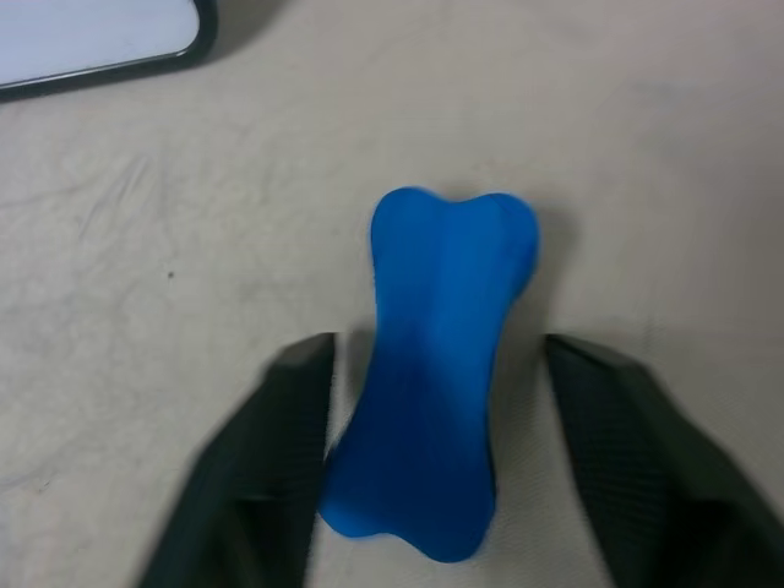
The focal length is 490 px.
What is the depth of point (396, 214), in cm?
10.7
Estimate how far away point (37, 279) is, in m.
0.13
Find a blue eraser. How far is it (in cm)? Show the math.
Pixel: (409, 466)
Opposite edges: (402, 538), (458, 202)
Apparent span = sqrt((458 - 402)^2 + (538 - 202)^2) = 341 px
True span ≈ 6.6 cm
Depth = focal length * true span / apparent span = 490 * 6.6 / 341 = 9.5 cm
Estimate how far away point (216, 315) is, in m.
0.12
